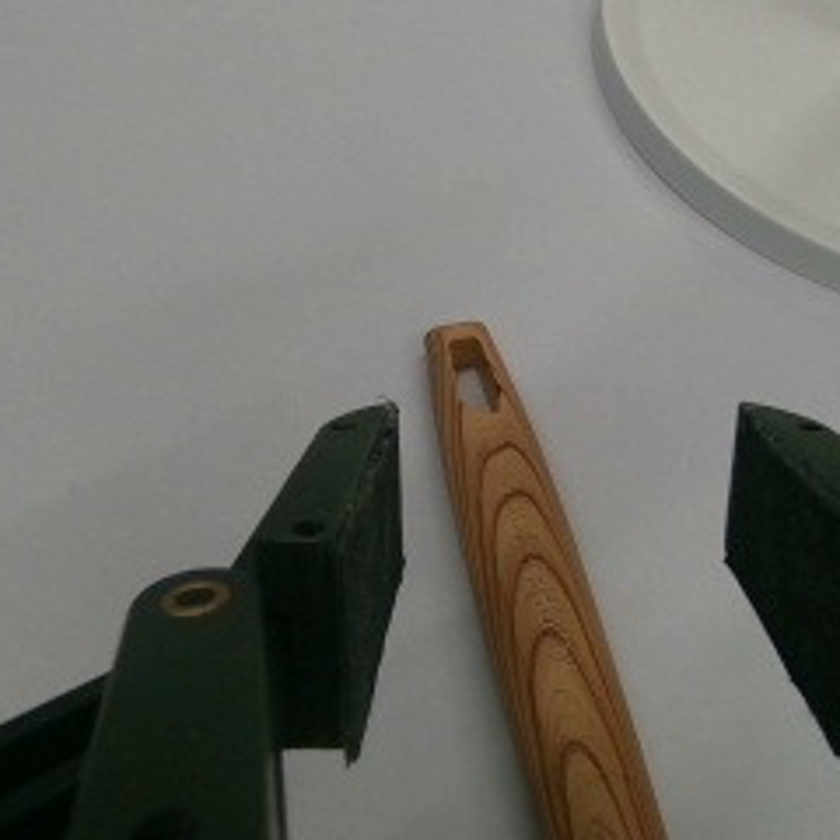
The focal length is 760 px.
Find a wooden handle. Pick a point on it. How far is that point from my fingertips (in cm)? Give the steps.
Where the fingertips would meet: at (551, 470), depth ≈ 11.4 cm
Wooden handle: at (540, 621), depth ≈ 14.8 cm
Ahead = object depth - fingertip depth = 14.8 - 11.4 = 3.4 cm
Right of the fingertips ≈ 0.1 cm
Down from the fingertips ≈ 3.2 cm
Distance = sqrt(ahead^2 + right^2 + down^2) = sqrt(3.4^2 + 0.1^2 + 3.2^2) = 4.7 cm
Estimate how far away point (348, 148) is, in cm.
22.6
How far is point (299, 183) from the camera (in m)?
0.217
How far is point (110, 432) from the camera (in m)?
0.174
